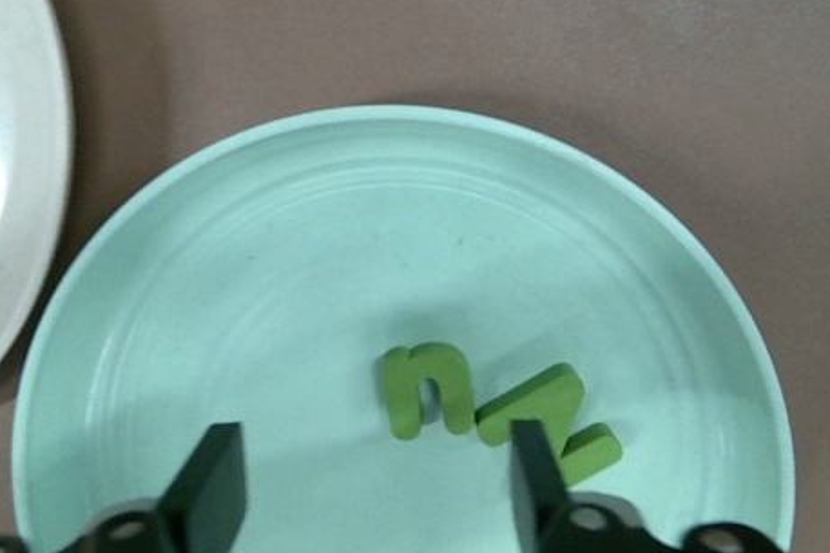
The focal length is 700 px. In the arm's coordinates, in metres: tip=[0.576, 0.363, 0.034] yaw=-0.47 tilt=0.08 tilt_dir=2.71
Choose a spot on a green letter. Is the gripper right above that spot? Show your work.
Green letter: at (441, 363)
Going straight down, the gripper lands at: (389, 402)
Gap right in the picture ≈ 0.014 m
Gap up in the picture ≈ 0.012 m
Picture right, in the arm's axes = (cos(yaw), sin(yaw)) = (cos(-0.47), sin(-0.47)) = (0.892, -0.453)
Picture up, in the arm's axes = (-sin(yaw), cos(yaw)) = (0.453, 0.892)
Move = gap right × picture right + gap up × picture up = 0.014 × (0.892, -0.453) + 0.012 × (0.453, 0.892) = (0.018, 0.004) m
New position = tip + move = (0.576, 0.363) + (0.018, 0.004) = (0.594, 0.367) m
Length of the move = √(0.018² + 0.004²) = 0.018 m
Lined up (within 0.02 m)? 0.018 < 0.02, so yes
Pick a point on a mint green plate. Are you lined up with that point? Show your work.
Mint green plate: at (323, 240)
Going straight down, the gripper lands at: (389, 402)
Gap right in the picture ≈ -0.018 m
Gap up in the picture ≈ 0.044 m
Picture right, in the arm's axes = (cos(yaw), sin(yaw)) = (cos(-0.47), sin(-0.47)) = (0.892, -0.453)
Picture up, in the arm's axes = (-sin(yaw), cos(yaw)) = (0.453, 0.892)
Move = gap right × picture right + gap up × picture up = -0.018 × (0.892, -0.453) + 0.044 × (0.453, 0.892) = (0.004, 0.047) m
New position = tip + move = (0.576, 0.363) + (0.004, 0.047) = (0.580, 0.410) m
Length of the move = √(0.004² + 0.047²) = 0.047 m
Lined up (within 0.02 m)? 0.047 ≥ 0.02, so no
